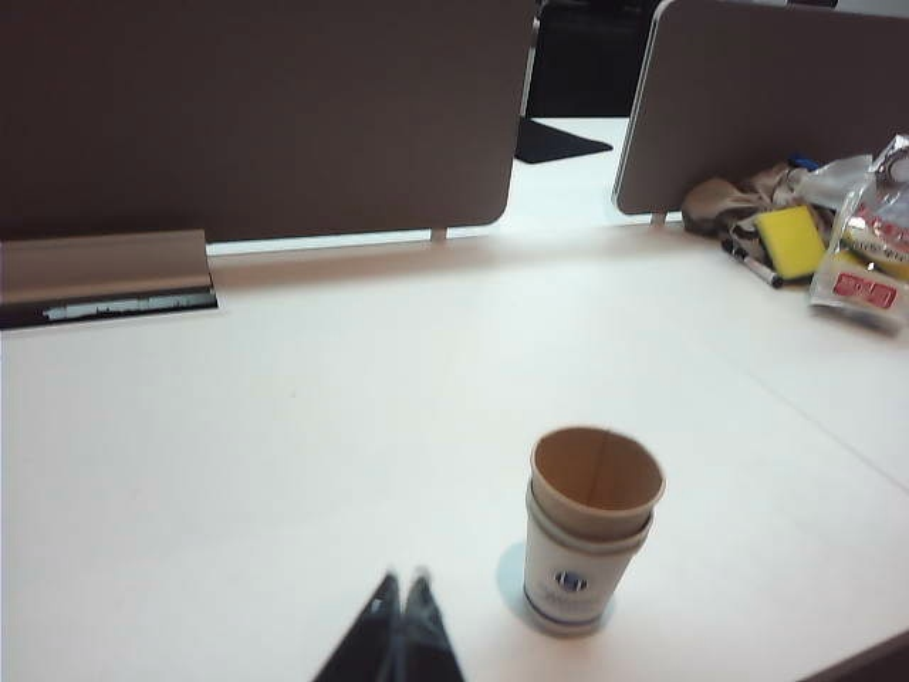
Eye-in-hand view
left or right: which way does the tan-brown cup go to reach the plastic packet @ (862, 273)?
Right.

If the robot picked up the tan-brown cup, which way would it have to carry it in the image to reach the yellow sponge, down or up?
Up.

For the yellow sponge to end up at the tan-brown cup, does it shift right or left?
Left.

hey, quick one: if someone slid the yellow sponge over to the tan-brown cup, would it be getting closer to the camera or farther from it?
Closer.

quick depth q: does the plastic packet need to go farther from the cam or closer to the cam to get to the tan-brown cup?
Closer.

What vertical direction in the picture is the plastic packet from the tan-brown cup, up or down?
Up.

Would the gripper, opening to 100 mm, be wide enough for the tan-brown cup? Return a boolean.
True

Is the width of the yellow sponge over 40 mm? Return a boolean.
True

